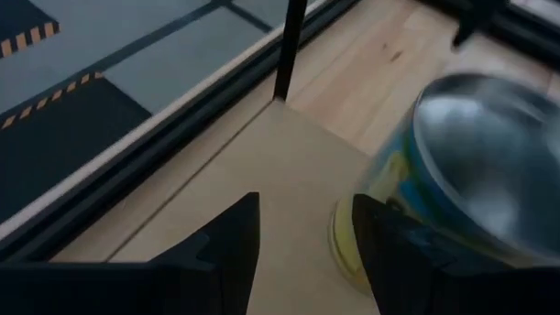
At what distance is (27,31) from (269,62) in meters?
1.759

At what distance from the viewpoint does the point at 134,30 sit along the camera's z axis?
1558 mm

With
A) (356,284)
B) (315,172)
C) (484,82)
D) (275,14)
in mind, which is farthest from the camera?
(275,14)

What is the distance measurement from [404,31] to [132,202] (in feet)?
1.162

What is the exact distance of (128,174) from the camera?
0.199m

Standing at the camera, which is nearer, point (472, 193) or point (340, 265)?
point (472, 193)

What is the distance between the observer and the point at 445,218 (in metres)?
0.081

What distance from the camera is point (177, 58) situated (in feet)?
4.895

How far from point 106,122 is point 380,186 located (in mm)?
1368

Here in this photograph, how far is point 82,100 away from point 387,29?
4.406ft

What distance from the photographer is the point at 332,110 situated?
10.88 inches

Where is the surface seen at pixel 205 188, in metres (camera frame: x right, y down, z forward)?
(-0.043, 0.018, 0.174)

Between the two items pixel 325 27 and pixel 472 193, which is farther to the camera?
pixel 325 27

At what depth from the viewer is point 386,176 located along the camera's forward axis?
0.101 metres

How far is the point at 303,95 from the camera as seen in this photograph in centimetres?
28.1

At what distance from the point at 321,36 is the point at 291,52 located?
6.58 inches

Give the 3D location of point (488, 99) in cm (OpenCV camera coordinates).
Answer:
(7.0, -2.0, 9.7)

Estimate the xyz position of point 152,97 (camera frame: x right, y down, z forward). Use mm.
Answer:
(-572, -270, 1340)

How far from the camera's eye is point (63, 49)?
4.651 feet

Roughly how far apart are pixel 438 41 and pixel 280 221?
0.328 meters

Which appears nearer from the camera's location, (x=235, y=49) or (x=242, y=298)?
(x=242, y=298)

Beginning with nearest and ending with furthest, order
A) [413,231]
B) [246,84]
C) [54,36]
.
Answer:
[413,231] < [246,84] < [54,36]

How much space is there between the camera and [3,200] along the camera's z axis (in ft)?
3.353
